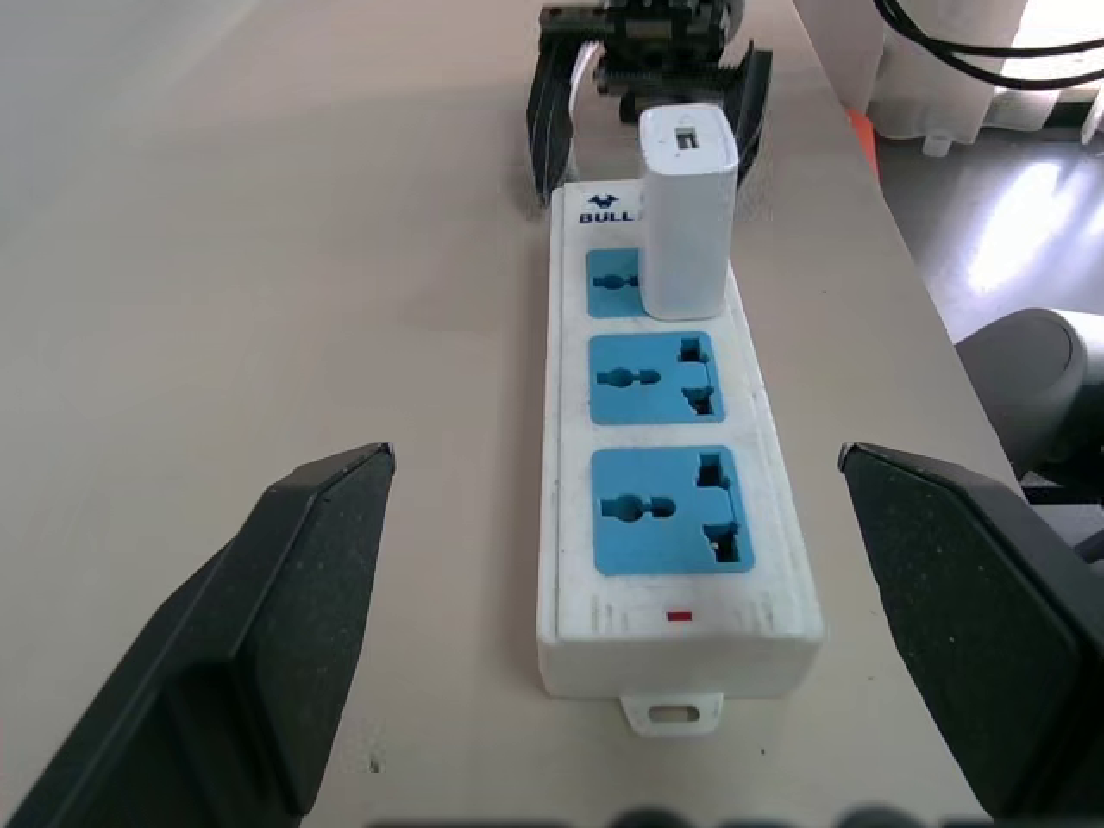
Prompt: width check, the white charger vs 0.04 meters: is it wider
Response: no

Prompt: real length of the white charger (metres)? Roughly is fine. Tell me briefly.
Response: I'd say 0.06 meters.

